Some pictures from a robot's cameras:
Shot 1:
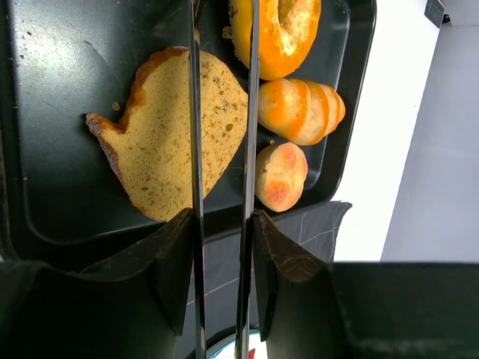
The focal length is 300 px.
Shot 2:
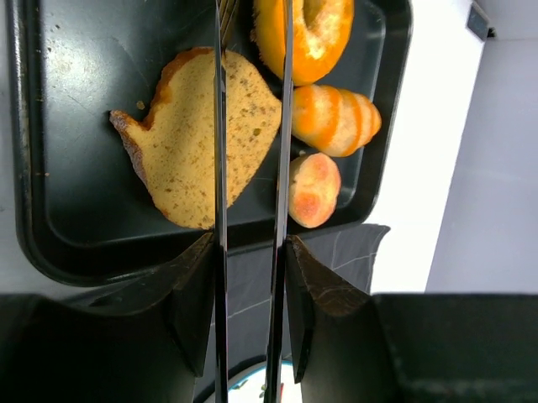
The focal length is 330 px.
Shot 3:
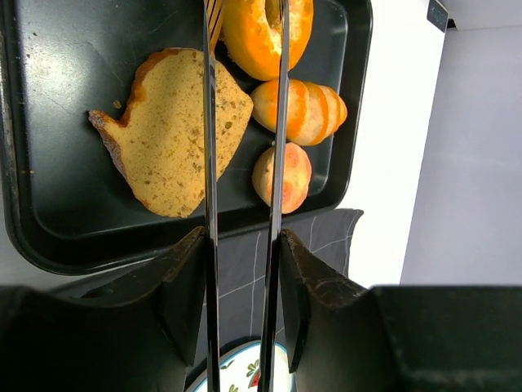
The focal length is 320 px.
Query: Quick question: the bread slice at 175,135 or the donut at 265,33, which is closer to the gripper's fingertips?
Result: The bread slice.
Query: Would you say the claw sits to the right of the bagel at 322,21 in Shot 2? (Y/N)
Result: N.
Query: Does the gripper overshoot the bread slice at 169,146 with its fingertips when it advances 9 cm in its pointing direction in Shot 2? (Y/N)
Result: Y.
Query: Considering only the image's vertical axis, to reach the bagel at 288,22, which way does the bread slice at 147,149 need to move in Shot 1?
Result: Up.
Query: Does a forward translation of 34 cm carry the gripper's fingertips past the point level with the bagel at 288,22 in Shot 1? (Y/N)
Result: Y.
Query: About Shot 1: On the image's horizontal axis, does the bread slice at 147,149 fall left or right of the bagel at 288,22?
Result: Left.
